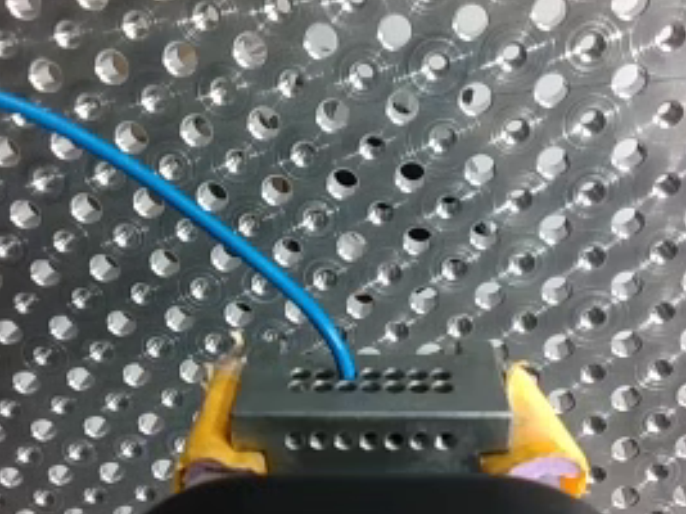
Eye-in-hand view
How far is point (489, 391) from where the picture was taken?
The depth is 11.6 cm.
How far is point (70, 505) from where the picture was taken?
The depth is 29.2 cm.
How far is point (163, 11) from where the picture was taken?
The depth is 21.4 cm.
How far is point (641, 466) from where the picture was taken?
The depth is 25.5 cm.
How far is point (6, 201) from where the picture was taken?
The depth is 24.3 cm.
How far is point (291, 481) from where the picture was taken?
The depth is 8.4 cm.
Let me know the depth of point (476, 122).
Depth: 21.6 cm.
